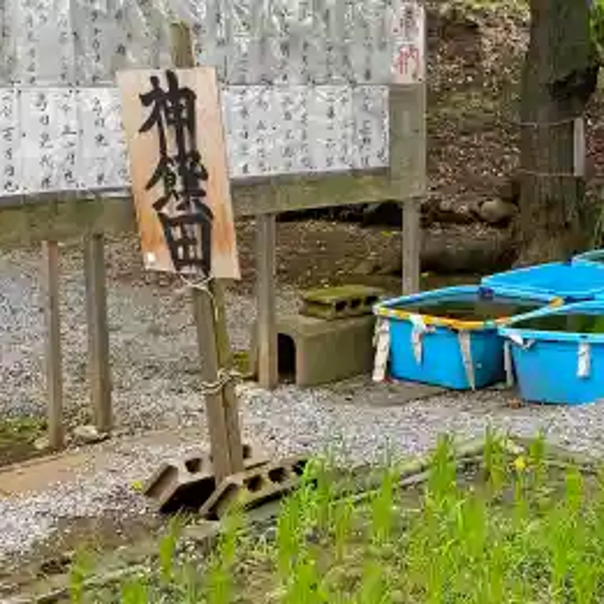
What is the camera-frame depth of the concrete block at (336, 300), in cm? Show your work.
Edge pixels: (299, 303), (381, 296)
Real span across the view ≈ 39.4 cm
Span in the image = √((381 - 299)² + (303 - 296)²) = 82 px
Focal length ≈ 1540 px
Distance = focal length × real span / span in the image = 1540 × 39.4 / 82 = 740.0 cm
